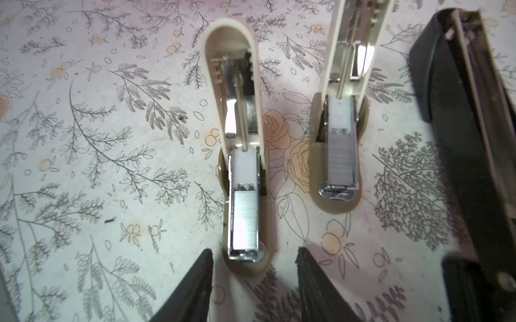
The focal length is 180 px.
Prompt: How much up-down offset separates the cream stapler at 243,156 from the TCP's approach line in the tool frame?
Response: 4.3 cm up.

Prompt: how far do I still have to push forward to be even with the cream stapler at 243,156
Response: 2.7 cm.

Prompt: distance left right from fingers to the cream stapler at 243,156?
Response: 0.5 cm to the left.

